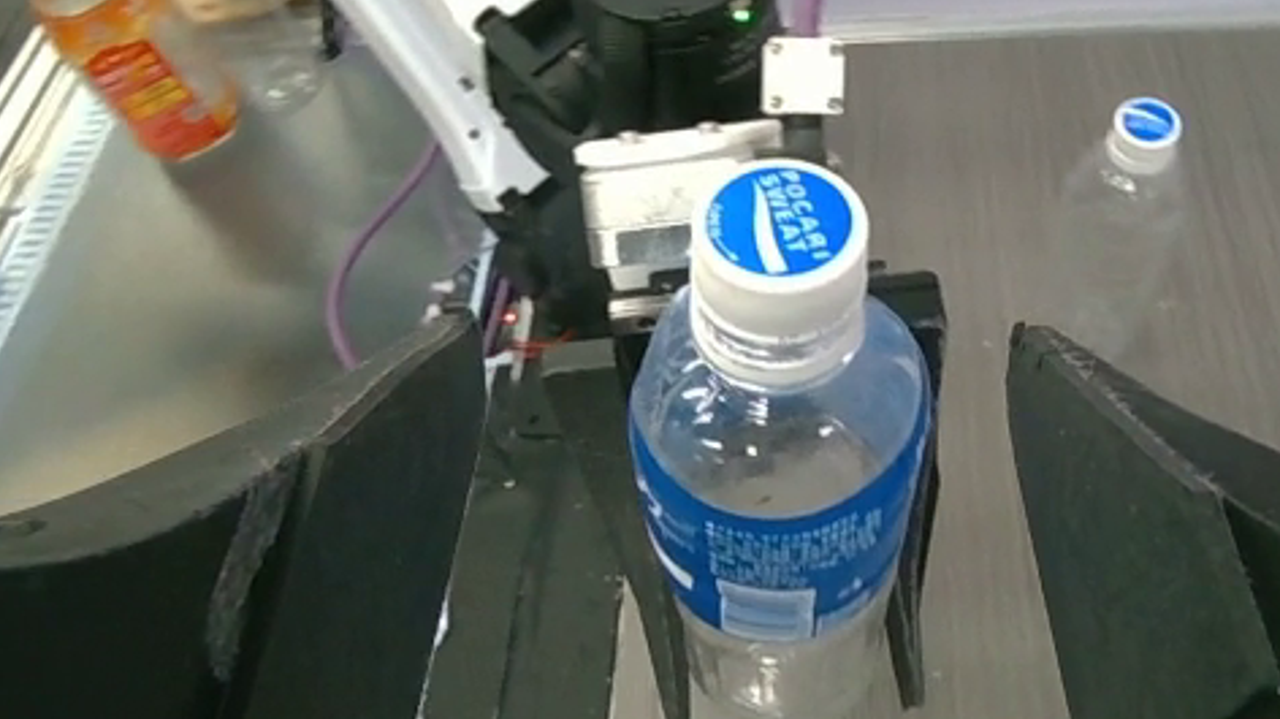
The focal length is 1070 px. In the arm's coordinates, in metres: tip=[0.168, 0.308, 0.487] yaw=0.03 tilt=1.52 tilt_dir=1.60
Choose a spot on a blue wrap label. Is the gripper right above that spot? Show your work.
Blue wrap label: pixel (760, 576)
Where the gripper would land: (766, 511)
Error right in the image ≈ -0.002 m
Error up in the image ≈ -0.005 m
Image right, in the arm's axes = (cos(yaw), sin(yaw)) = (cos(0.03), sin(0.03)) = (1.000, 0.030)
Image up, in the arm's axes = (-sin(yaw), cos(yaw)) = (-0.030, 1.000)
Move = error right × image right + error up × image up = -0.002 × (1.000, 0.030) + (-0.005) × (-0.030, 1.000) = (-0.002, -0.005) m
Target = tip + move = (0.168, 0.308) + (-0.002, -0.005) = (0.166, 0.303) m
Length of the move = √((-0.002)² + (-0.005)²) = 0.005 m
Lined up (within 0.02 m)? 0.005 < 0.02, so yes
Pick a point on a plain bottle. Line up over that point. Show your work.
Plain bottle: pixel (785, 392)
Where the gripper would land: (766, 511)
Error right in the image ≈ 0.004 m
Error up in the image ≈ 0.013 m
Image right, in the arm's axes = (cos(yaw), sin(yaw)) = (cos(0.03), sin(0.03)) = (1.000, 0.030)
Image up, in the arm's axes = (-sin(yaw), cos(yaw)) = (-0.030, 1.000)
Move = error right × image right + error up × image up = 0.004 × (1.000, 0.030) + 0.013 × (-0.030, 1.000) = (0.004, 0.013) m
Target = tip + move = (0.168, 0.308) + (0.004, 0.013) = (0.172, 0.321) m
Length of the move = √(0.004² + 0.013²) = 0.014 m
Lined up already (within 0.02 m)? 0.014 < 0.02, so yes
